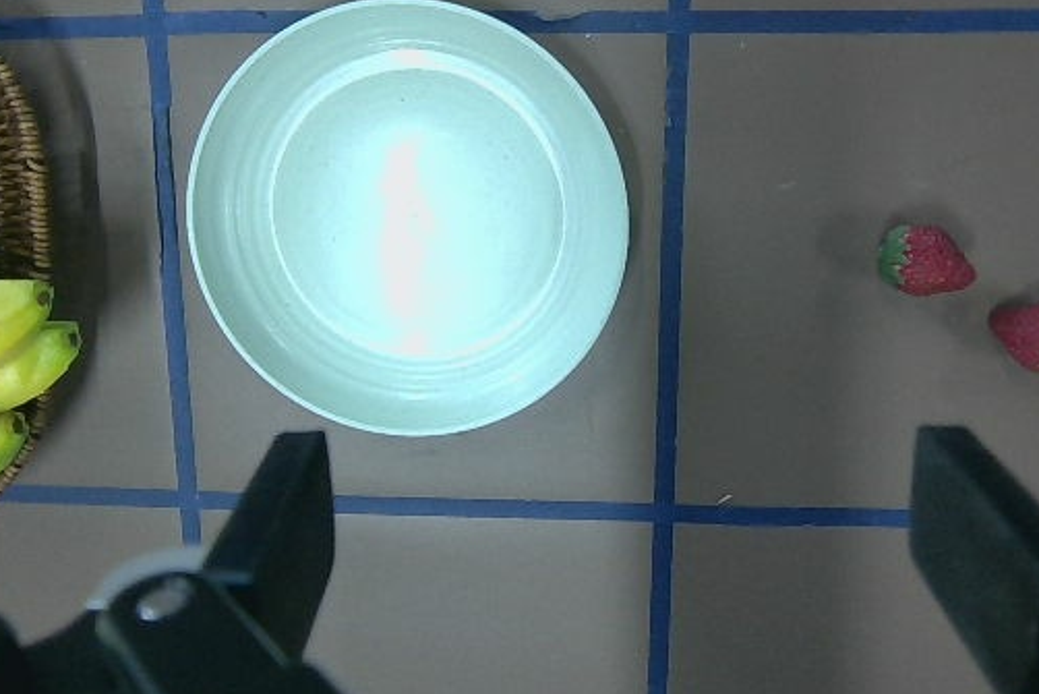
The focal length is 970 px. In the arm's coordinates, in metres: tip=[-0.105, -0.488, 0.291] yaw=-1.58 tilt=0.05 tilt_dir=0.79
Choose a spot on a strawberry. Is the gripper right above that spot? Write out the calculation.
Strawberry: pixel (922, 259)
Where the gripper would land: (613, 197)
Offset right in the image ≈ 0.131 m
Offset up in the image ≈ -0.026 m
Image right, in the arm's axes = (cos(yaw), sin(yaw)) = (cos(-1.58), sin(-1.58)) = (-0.009, -1.000)
Image up, in the arm's axes = (-sin(yaw), cos(yaw)) = (1.000, -0.009)
Move = offset right × image right + offset up × image up = 0.131 × (-0.009, -1.000) + (-0.026) × (1.000, -0.009) = (-0.027, -0.131) m
New position = tip + move = (-0.105, -0.488) + (-0.027, -0.131) = (-0.132, -0.619) m
Distance to move = √((-0.027)² + (-0.131)²) = 0.134 m
Lined up (within 0.02 m)? 0.134 ≥ 0.02, so no
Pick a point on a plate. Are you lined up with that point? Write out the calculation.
Plate: pixel (406, 195)
Where the gripper would land: (613, 197)
Offset right in the image ≈ -0.094 m
Offset up in the image ≈ 0.000 m
Image right, in the arm's axes = (cos(yaw), sin(yaw)) = (cos(-1.58), sin(-1.58)) = (-0.009, -1.000)
Image up, in the arm's axes = (-sin(yaw), cos(yaw)) = (1.000, -0.009)
Move = offset right × image right + offset up × image up = -0.094 × (-0.009, -1.000) + 0.000 × (1.000, -0.009) = (0.001, 0.094) m
New position = tip + move = (-0.105, -0.488) + (0.001, 0.094) = (-0.104, -0.394) m
Distance to move = √(0.001² + 0.094²) = 0.094 m
Lined up (within 0.02 m)? 0.094 ≥ 0.02, so no
